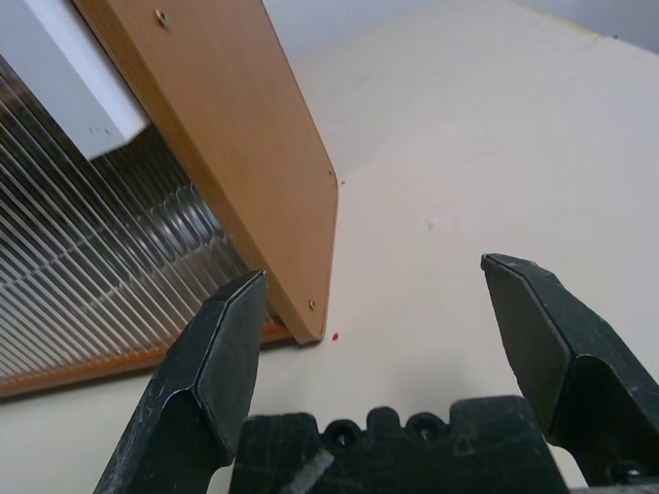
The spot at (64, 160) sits 14.6 centimetres from the camera.
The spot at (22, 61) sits 11.6 centimetres from the camera.
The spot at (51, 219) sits 16.5 centimetres from the camera.
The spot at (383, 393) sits 15.8 centimetres from the camera.
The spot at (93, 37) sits 11.7 centimetres from the camera.
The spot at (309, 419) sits 6.4 centimetres from the camera.
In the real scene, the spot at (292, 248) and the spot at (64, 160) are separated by 9.9 centimetres, point to point.
